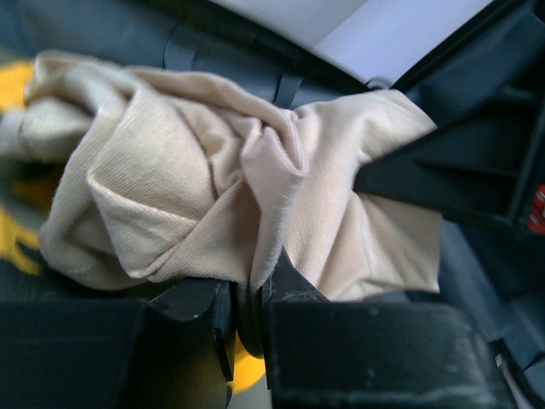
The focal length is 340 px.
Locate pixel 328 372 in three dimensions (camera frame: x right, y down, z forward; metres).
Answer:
(0.006, 0.015, 0.030)

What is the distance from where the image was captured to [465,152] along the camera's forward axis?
6.57 inches

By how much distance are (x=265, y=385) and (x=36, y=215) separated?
0.141 m

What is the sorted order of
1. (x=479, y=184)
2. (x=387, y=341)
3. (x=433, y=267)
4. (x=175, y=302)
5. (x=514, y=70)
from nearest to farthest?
(x=387, y=341) < (x=175, y=302) < (x=479, y=184) < (x=433, y=267) < (x=514, y=70)

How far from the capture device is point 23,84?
0.450 feet

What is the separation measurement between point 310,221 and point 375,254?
52 mm

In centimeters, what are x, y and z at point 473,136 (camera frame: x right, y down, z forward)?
(10.4, -3.6, 16.6)

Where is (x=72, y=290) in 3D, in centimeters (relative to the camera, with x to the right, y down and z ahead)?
(-7.2, 3.1, 12.4)

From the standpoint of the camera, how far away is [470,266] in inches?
13.91

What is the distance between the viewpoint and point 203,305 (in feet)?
0.246

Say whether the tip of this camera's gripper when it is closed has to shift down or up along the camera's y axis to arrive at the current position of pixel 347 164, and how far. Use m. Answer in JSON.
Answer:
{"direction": "up", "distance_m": 0.039}

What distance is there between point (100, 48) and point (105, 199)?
0.148m

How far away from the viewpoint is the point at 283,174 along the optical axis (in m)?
0.084

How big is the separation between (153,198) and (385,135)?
0.142 meters

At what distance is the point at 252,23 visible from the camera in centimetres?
24.5

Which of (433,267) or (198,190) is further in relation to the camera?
(433,267)

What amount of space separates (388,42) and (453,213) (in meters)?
0.413

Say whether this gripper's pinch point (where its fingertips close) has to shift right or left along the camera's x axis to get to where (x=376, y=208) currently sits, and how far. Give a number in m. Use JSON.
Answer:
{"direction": "right", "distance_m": 0.069}

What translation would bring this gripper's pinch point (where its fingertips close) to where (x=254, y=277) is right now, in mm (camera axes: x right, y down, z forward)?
(2, 3, -56)

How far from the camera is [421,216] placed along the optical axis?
19.3cm

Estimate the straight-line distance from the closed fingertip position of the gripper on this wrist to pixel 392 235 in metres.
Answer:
0.088

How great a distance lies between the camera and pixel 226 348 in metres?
0.092

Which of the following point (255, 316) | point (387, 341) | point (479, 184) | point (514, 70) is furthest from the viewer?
point (514, 70)

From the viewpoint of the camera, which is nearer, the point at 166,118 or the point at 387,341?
the point at 387,341

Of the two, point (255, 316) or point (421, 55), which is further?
point (421, 55)

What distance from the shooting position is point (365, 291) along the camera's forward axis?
17.7 cm

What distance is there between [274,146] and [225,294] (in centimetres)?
4.2
